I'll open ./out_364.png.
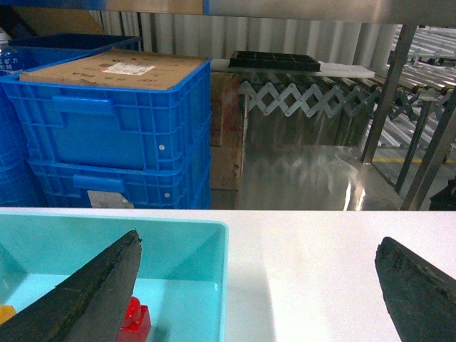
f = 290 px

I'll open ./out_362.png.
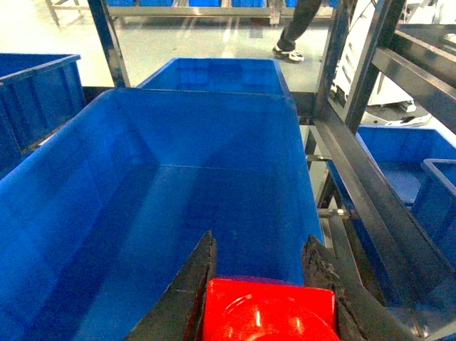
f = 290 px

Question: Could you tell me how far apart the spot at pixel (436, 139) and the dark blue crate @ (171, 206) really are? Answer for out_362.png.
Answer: Roughly 1137 millimetres

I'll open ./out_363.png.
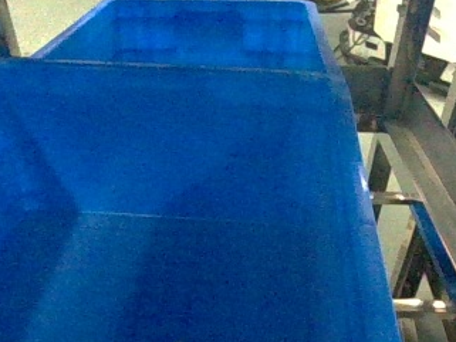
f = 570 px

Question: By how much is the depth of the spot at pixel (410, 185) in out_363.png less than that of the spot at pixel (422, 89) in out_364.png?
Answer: 631 millimetres

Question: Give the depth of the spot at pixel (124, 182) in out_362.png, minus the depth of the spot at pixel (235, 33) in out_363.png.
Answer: -388 millimetres

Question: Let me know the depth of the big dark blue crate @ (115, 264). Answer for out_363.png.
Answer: Roughly 526 millimetres

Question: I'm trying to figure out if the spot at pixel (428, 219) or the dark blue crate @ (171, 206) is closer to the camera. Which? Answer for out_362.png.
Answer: The dark blue crate @ (171, 206)

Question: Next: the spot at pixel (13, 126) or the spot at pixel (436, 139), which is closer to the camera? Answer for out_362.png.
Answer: The spot at pixel (13, 126)

